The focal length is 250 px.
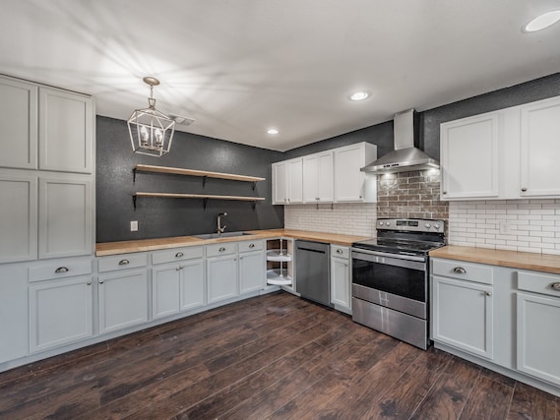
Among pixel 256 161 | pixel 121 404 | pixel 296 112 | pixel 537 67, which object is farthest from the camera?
pixel 256 161

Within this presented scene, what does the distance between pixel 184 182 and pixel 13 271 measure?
2.02 meters

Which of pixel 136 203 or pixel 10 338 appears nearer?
pixel 10 338

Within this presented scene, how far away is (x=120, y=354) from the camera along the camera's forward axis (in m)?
2.35

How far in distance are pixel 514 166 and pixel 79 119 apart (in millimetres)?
4016

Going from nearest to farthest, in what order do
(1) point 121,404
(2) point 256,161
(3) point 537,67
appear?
(1) point 121,404 → (3) point 537,67 → (2) point 256,161

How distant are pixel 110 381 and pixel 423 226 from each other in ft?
11.0

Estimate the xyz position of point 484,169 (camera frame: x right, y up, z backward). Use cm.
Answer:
(192, 38, -237)

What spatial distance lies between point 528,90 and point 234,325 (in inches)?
148

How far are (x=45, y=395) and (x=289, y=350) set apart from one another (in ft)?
6.19

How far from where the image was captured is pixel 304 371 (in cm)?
210

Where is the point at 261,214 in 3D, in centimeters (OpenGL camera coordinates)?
(-34, -9, -464)

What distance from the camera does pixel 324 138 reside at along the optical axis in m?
4.11

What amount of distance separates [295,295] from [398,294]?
66.0 inches

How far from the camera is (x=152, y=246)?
2797mm

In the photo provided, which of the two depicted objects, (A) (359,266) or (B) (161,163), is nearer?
(A) (359,266)

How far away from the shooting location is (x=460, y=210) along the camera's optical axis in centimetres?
272

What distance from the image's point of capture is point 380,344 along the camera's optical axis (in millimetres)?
2510

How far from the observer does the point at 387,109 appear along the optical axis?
294 centimetres

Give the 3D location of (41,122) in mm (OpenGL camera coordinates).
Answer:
(-2113, 779, -2235)

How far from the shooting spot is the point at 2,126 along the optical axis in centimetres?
208

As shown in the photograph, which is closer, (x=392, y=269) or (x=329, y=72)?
(x=329, y=72)

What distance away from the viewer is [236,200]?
4284 millimetres
